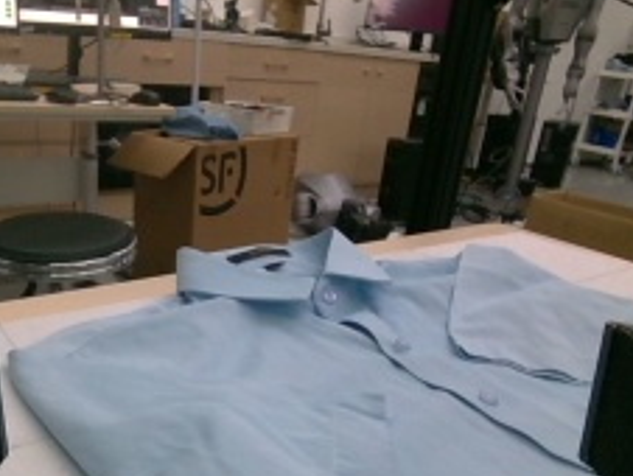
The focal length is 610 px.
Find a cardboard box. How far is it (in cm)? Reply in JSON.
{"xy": [214, 186], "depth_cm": 189.5}
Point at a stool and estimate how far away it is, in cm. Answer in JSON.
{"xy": [60, 247], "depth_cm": 118.3}
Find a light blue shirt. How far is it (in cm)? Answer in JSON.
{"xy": [317, 418], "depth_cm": 29.9}
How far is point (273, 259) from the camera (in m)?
0.486
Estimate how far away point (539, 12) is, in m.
3.232
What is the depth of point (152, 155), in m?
1.823
